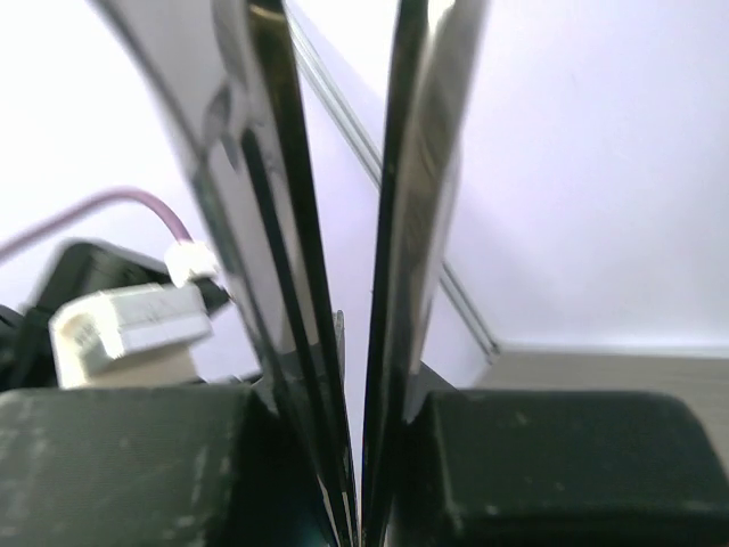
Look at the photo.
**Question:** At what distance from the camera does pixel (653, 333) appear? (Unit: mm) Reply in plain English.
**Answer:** I'd say 628 mm.

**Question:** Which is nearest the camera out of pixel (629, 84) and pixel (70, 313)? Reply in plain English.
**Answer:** I'd say pixel (70, 313).

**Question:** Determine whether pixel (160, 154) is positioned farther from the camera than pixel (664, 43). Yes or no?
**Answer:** yes

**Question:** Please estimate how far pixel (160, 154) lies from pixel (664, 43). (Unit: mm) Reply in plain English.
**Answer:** I get 638 mm.

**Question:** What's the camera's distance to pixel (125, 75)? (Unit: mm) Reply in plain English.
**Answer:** The camera is 642 mm from pixel (125, 75).

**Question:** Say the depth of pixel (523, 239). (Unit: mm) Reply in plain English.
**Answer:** Somewhere near 698 mm.

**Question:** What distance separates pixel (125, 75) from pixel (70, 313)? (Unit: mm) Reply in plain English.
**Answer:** Roughly 592 mm in a straight line.

